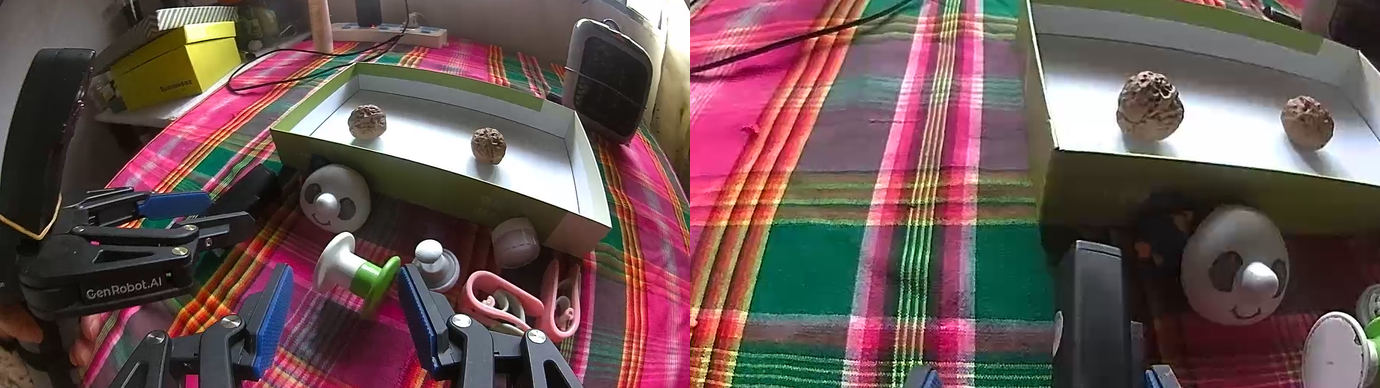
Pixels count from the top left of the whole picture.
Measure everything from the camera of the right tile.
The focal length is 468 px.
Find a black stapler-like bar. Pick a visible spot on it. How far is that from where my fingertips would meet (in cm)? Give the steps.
Where the fingertips would meet: pixel (1039, 380), depth ~ 13.1 cm
Black stapler-like bar: pixel (1093, 364), depth ~ 10.9 cm
Ahead = object depth - fingertip depth = 10.9 - 13.1 = -2.2 cm
Right of the fingertips ~ 1.3 cm
Down from the fingertips ~ -0.9 cm
Straight-line distance = sqrt(ahead**2 + right**2 + down**2) = sqrt((-2.2)**2 + 1.3**2 + (-0.9)**2) = 2.7 cm
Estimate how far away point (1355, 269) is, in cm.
17.4
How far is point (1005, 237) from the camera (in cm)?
15.9
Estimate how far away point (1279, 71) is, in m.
0.267
